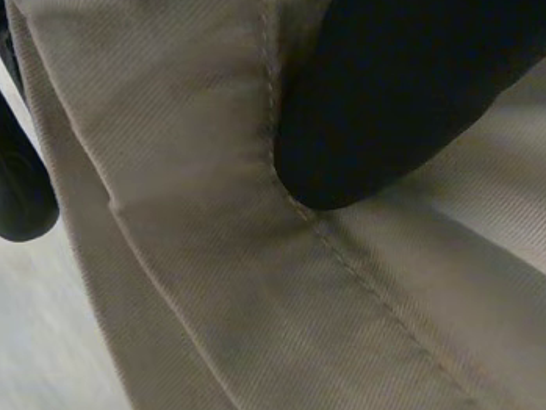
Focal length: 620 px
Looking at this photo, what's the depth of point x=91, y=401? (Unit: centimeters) Close to 54.8cm.
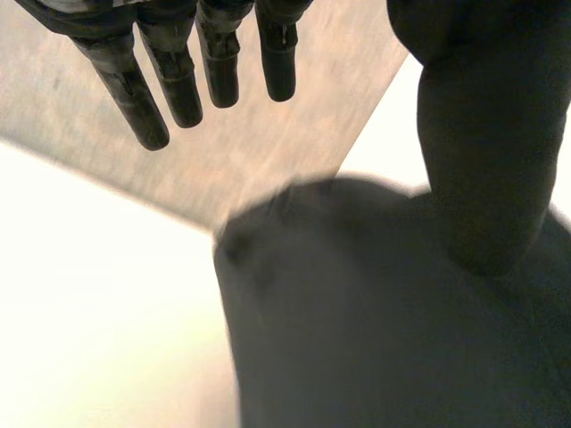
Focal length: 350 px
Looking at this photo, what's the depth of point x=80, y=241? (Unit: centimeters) Close to 51.0cm.
